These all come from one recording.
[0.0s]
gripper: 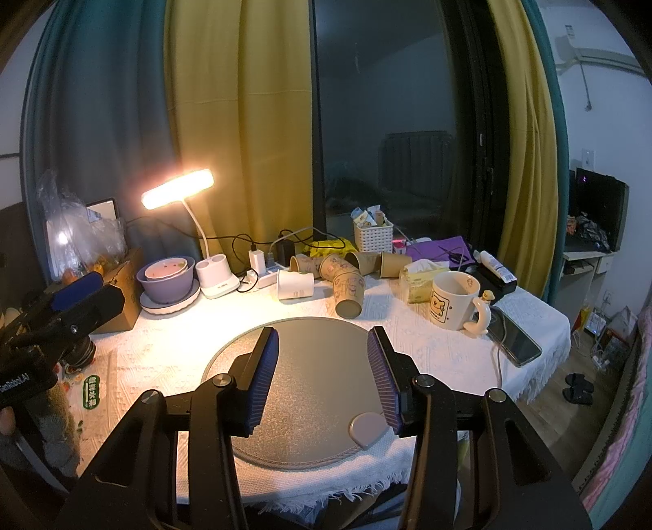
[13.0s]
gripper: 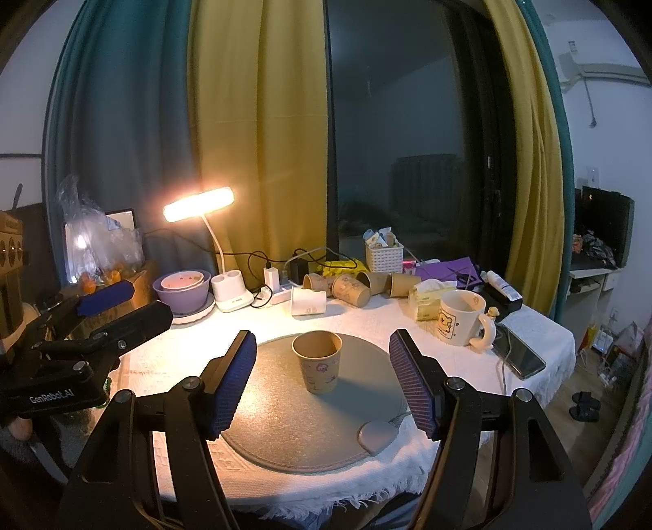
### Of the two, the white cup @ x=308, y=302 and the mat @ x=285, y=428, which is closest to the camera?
The mat

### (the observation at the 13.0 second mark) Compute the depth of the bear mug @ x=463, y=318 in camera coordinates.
Approximately 41.3 centimeters

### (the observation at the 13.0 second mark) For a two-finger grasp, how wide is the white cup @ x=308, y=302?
Approximately 8.4 centimeters

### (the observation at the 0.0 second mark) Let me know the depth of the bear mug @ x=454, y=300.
Approximately 40.5 centimeters

